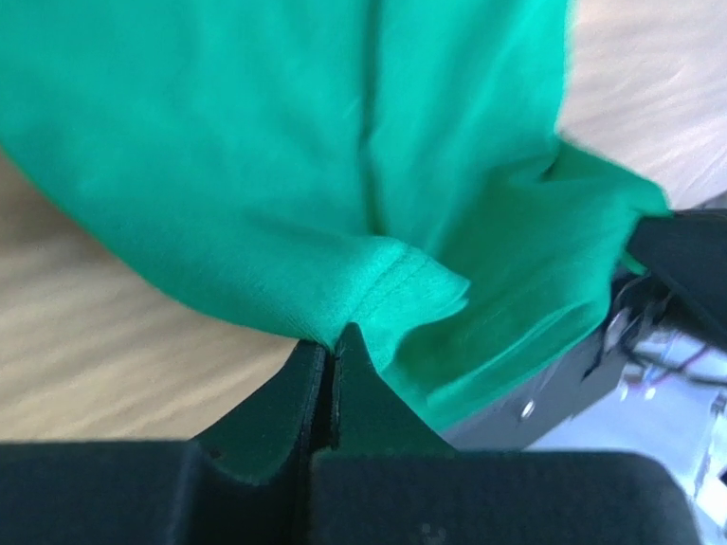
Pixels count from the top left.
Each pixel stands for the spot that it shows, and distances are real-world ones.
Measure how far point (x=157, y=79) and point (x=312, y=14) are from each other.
Approximately 0.054 metres
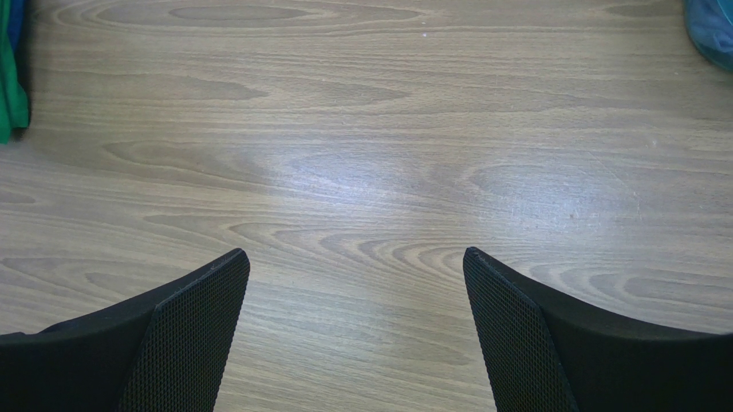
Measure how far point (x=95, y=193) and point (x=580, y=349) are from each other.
Approximately 0.461 metres
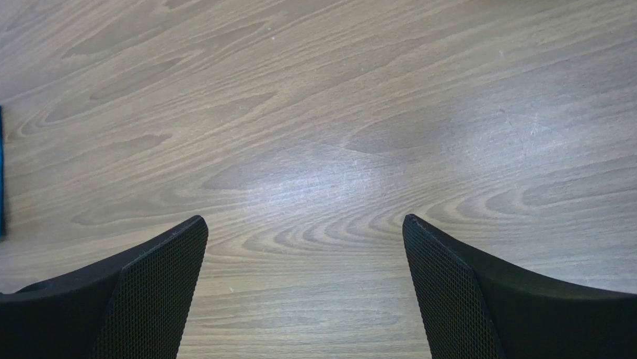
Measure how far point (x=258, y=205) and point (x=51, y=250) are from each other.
Approximately 0.328 metres
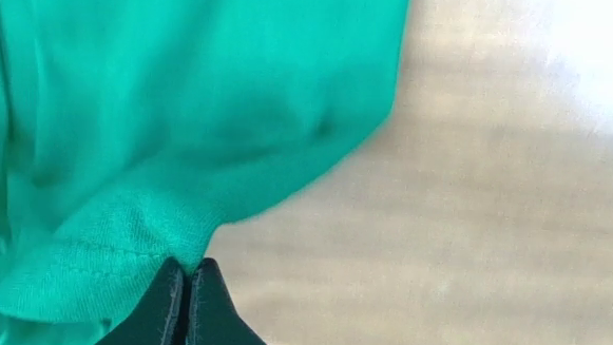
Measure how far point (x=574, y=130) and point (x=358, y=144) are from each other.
Approximately 0.059 metres
